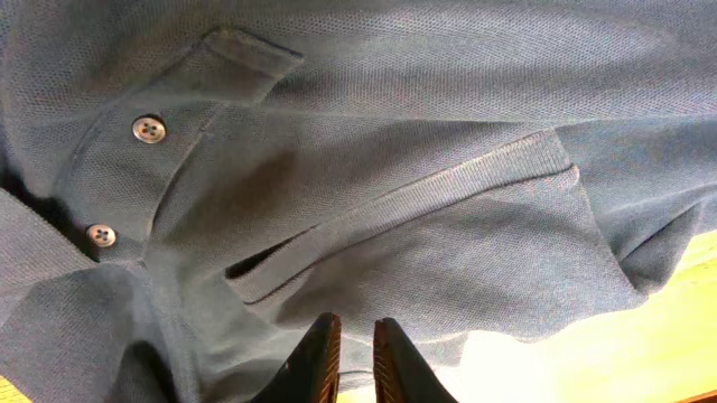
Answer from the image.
| in-plane offset from the gripper's centerline to the shirt fabric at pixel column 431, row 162 | Right by 33 mm, then up by 17 mm. |
| the button at pixel column 142, row 123 L/R of the gripper | Left. |
| the button at pixel column 142, row 123 axial distance ahead of gripper | 68 mm. |
| approach-axis distance from fingertips to the shirt fabric | 83 mm. |
